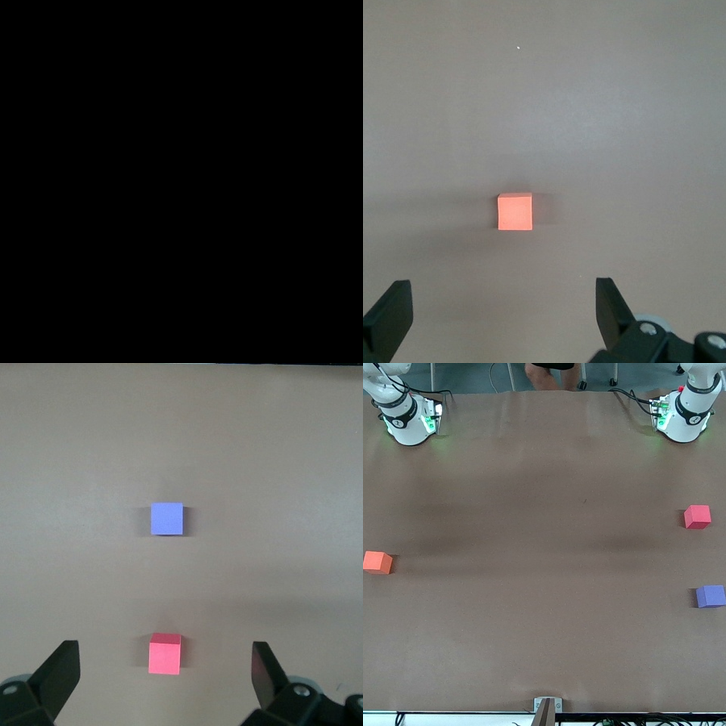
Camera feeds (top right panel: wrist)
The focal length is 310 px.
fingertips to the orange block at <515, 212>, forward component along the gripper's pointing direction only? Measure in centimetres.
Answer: 39.1
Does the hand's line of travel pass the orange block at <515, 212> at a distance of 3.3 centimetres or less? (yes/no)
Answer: no
